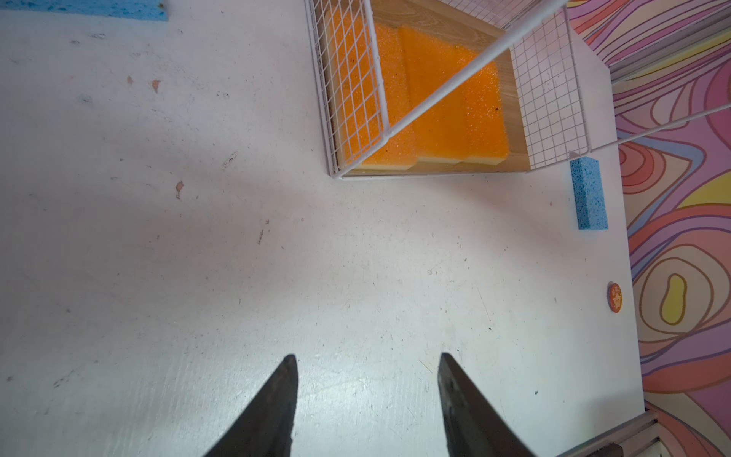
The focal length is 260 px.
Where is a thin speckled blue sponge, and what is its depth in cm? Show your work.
Location: (584, 167)
Endpoints: (583, 156), (593, 229)
Size in the image = √((593 − 583)² + (229 − 156)²) = 74 px
Real size ≈ 11.8 cm
Distance from the camera = focal length × real size ÷ size in the image = 260 × 11.8 ÷ 74 = 41.5 cm
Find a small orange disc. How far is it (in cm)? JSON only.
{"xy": [615, 292], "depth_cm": 46.7}
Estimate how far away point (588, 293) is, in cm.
42.7
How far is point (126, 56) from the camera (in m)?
0.157
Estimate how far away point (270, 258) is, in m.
0.186
